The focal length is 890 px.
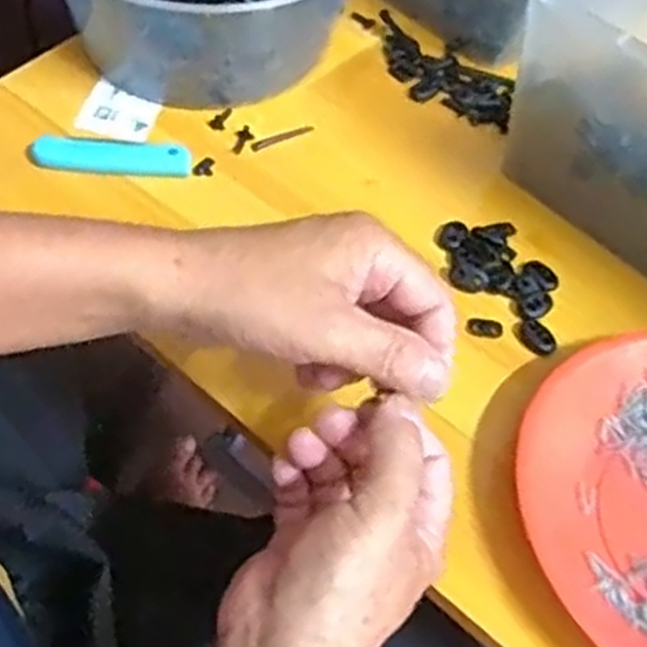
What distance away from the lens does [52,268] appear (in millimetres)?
348

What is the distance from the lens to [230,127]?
1.898 feet

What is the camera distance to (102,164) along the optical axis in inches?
21.39

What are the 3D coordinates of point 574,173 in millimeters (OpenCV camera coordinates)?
(160, -98, 597)

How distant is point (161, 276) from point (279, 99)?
0.927 ft

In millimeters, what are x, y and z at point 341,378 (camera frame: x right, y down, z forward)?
(7, 24, 412)

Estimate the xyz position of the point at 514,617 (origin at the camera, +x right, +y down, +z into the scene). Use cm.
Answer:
(8.7, 13.7, 44.0)

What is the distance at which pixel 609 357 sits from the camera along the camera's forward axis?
48.8 cm

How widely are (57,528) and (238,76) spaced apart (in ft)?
1.00

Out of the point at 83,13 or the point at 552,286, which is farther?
the point at 83,13

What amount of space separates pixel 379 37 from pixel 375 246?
31.8 cm

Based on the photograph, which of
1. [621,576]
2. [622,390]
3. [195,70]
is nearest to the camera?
[621,576]

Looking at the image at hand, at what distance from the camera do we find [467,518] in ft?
1.51

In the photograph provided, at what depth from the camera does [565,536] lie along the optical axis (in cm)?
44.9

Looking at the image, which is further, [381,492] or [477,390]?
[477,390]

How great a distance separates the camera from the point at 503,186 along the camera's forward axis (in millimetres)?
602

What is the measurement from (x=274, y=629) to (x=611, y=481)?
0.21 m

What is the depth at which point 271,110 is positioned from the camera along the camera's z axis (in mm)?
594

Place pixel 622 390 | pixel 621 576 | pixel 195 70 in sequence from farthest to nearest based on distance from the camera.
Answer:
pixel 195 70, pixel 622 390, pixel 621 576

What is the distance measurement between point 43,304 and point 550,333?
0.939ft

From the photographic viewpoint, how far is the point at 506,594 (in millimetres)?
445

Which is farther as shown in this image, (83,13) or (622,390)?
(83,13)

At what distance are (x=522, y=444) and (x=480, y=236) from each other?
137mm
